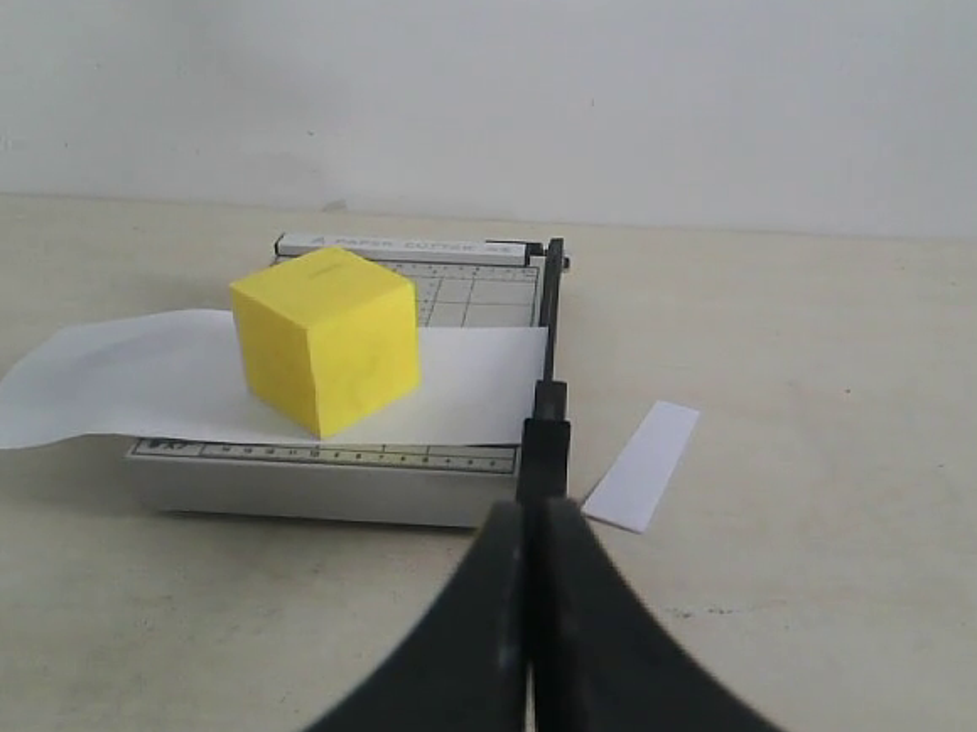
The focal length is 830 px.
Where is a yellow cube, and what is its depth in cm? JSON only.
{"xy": [324, 338], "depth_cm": 36.1}
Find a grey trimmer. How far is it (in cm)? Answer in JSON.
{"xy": [321, 478], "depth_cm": 37.3}
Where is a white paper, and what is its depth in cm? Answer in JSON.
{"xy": [118, 376], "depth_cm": 42.1}
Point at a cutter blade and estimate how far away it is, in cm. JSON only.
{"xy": [547, 410], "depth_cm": 35.7}
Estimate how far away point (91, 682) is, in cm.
32.1
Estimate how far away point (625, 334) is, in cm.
54.0
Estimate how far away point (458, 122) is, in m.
0.65
